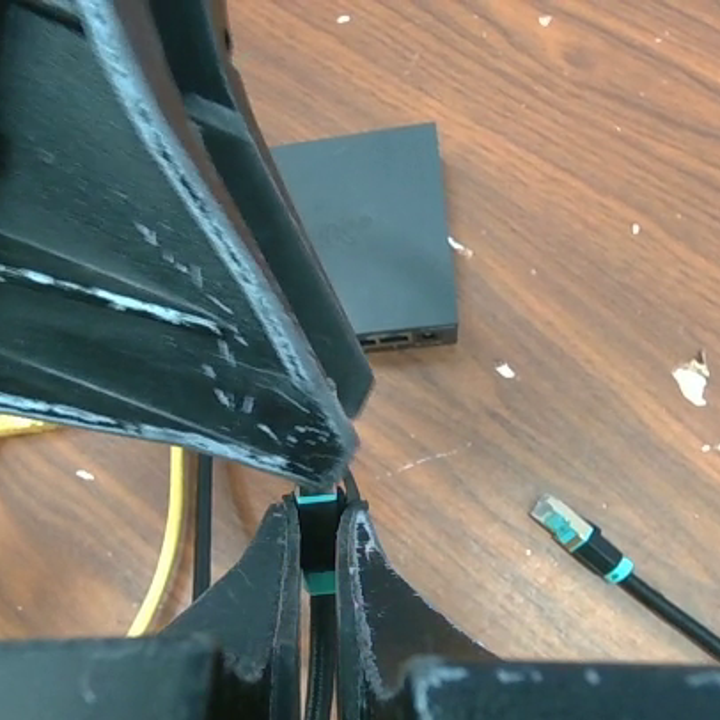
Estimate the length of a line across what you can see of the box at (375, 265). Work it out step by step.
Physical span ≈ 10.3 cm
Opposite edges: (355, 133), (388, 349)
Span in pixels = √((388 - 355)² + (349 - 133)²) = 219 px
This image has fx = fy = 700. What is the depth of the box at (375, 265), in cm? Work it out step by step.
Depth = focal length × physical span / span in pixels = 700 × 10.3 / 219 = 32.9 cm
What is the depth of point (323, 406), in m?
0.126
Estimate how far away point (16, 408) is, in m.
0.118
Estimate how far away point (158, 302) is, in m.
0.118
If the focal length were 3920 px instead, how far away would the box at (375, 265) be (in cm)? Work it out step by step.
Depth = focal length × physical span / span in pixels = 3920 × 10.3 / 219 = 184.4 cm
